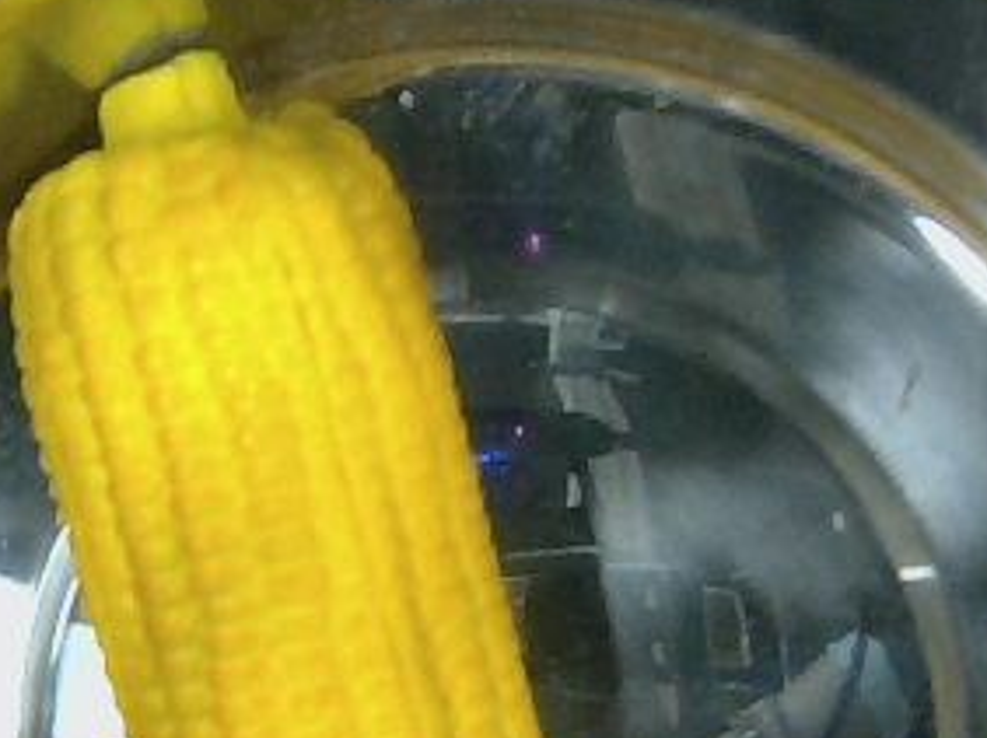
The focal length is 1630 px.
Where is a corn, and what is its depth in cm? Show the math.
Pixel: (232, 355)
Endpoints: (107, 663), (495, 557)
Size in pixels = sqrt((495 - 107)**2 + (663 - 557)**2) = 402 px
Physical size ~ 4.8 cm
Depth = focal length * physical size / size in pixels = 1630 * 4.8 / 402 = 19.5 cm
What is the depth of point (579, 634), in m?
0.234
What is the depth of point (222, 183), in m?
0.182
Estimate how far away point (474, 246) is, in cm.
22.7
